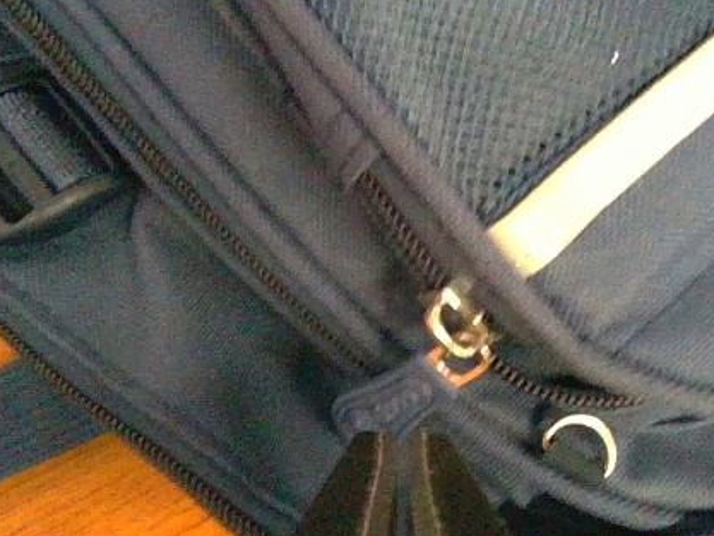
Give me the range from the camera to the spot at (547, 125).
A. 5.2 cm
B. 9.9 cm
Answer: B
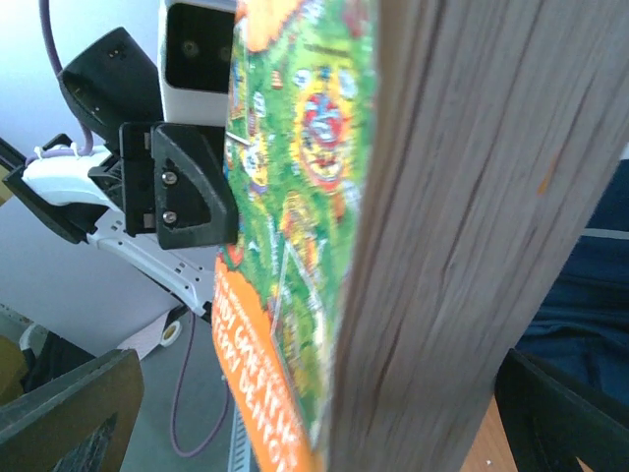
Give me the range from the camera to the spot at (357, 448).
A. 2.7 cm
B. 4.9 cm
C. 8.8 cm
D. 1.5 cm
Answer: C
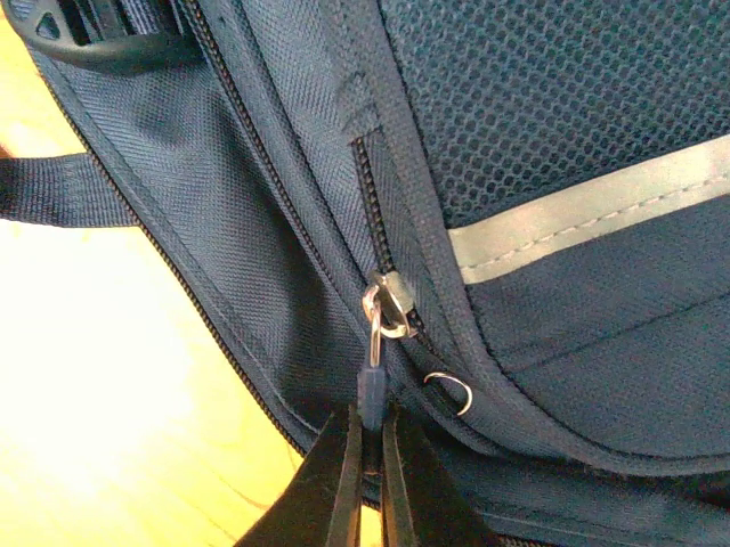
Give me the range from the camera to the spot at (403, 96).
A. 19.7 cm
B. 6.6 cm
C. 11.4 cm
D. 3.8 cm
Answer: B
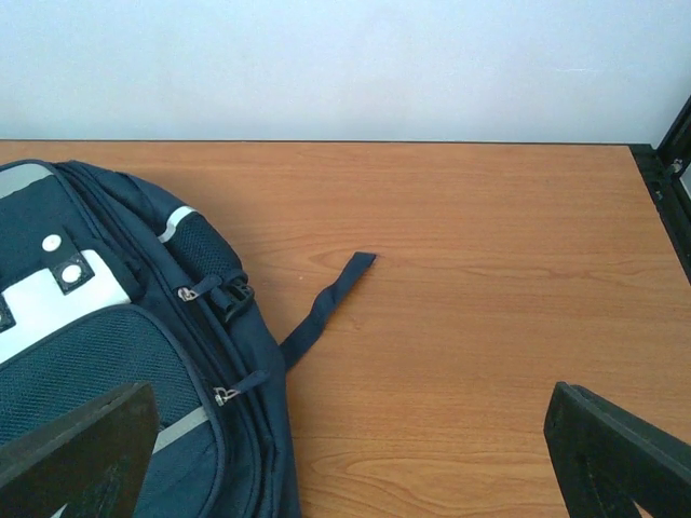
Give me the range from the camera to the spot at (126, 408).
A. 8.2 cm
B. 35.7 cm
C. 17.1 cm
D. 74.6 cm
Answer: A
